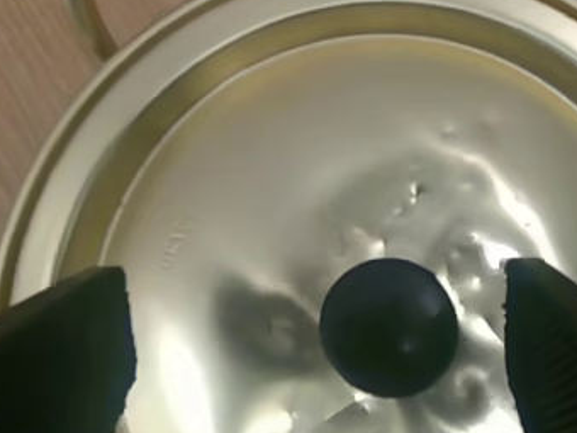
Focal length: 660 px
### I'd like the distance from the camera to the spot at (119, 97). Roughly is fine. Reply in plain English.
Depth: 16 cm.

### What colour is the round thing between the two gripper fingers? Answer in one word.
Black

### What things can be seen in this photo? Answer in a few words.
Metal lid, knob, gripper fingers, wooden surface

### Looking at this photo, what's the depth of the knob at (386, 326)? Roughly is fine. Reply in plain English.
I'd estimate 12 cm.

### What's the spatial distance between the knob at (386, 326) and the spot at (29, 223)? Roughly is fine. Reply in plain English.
About 8 cm.

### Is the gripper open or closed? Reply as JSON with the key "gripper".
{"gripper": "open"}

